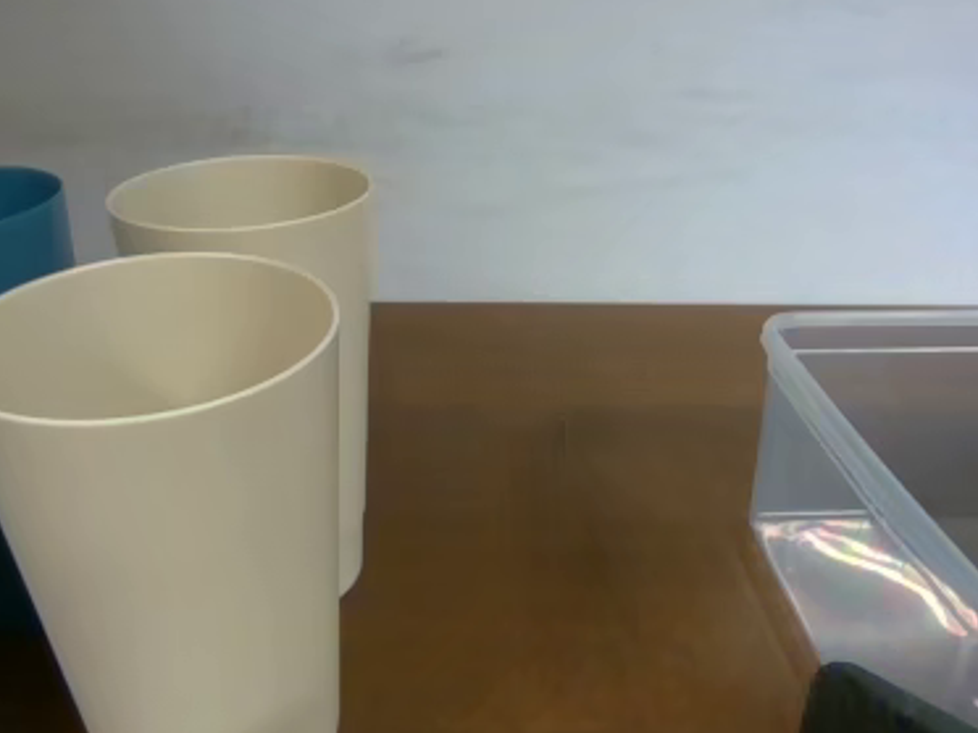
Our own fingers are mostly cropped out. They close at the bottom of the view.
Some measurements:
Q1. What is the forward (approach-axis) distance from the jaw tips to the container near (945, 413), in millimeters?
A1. 264 mm.

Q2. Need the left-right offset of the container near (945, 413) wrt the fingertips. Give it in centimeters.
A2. 23.8 cm right.

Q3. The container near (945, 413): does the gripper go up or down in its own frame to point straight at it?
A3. Down.

